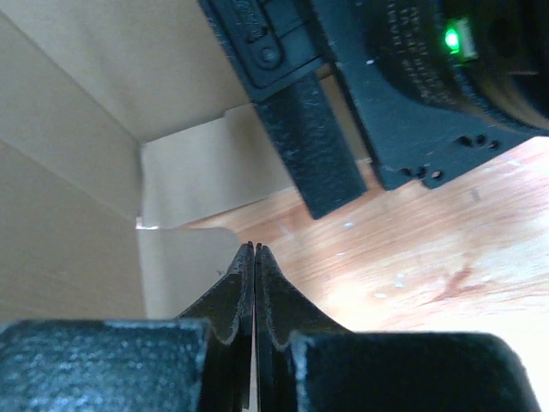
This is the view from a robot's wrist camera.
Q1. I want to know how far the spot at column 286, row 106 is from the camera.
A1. The spot at column 286, row 106 has a depth from the camera of 12.5 cm.

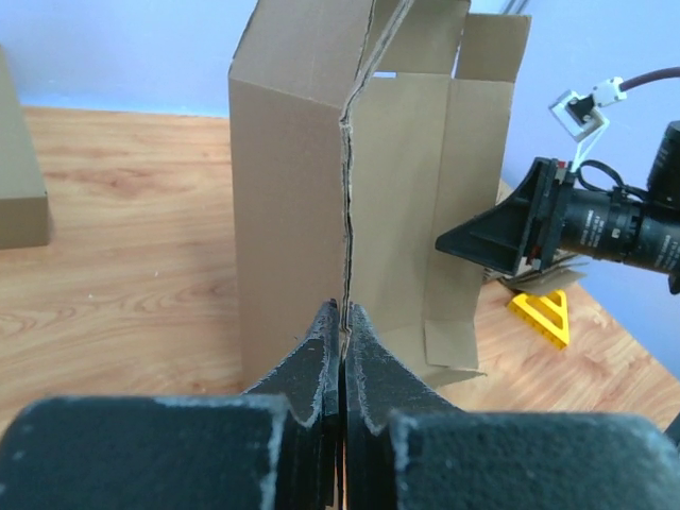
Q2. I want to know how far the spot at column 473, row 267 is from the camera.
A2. The spot at column 473, row 267 has a depth from the camera of 44.9 cm.

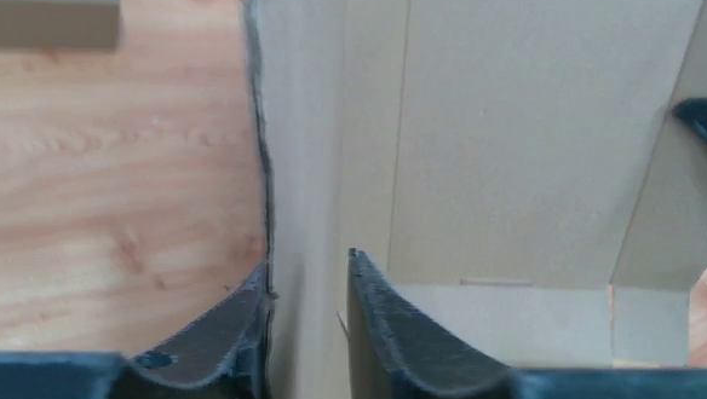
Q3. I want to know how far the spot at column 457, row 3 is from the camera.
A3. The spot at column 457, row 3 has a depth from the camera of 31.4 cm.

